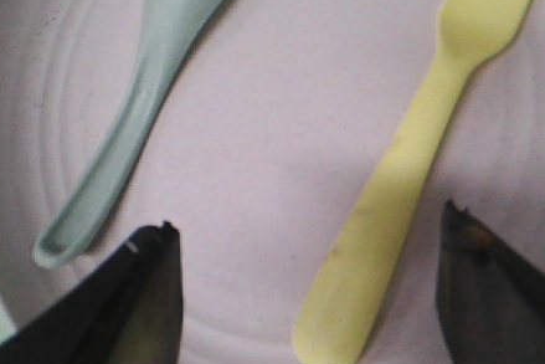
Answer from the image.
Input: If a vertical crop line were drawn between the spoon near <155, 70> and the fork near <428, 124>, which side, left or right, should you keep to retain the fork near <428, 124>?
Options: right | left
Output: right
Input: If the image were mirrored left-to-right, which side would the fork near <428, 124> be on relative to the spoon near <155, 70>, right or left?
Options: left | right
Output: left
